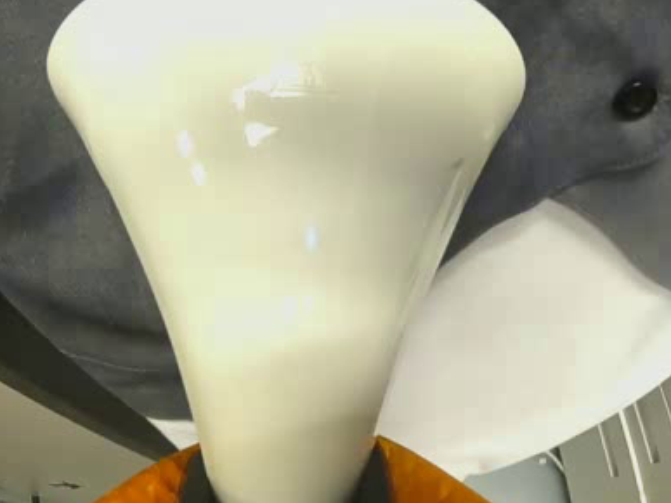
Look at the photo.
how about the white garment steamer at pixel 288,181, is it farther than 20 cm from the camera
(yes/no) no
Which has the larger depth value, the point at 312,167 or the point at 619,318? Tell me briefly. The point at 619,318 sits farther back.
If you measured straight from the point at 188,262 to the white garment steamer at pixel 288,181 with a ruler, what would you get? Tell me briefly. 2.9 cm or so.
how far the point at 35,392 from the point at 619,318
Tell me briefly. That's roughly 32.5 cm.
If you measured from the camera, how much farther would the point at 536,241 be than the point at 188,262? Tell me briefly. Close to 9.5 cm.
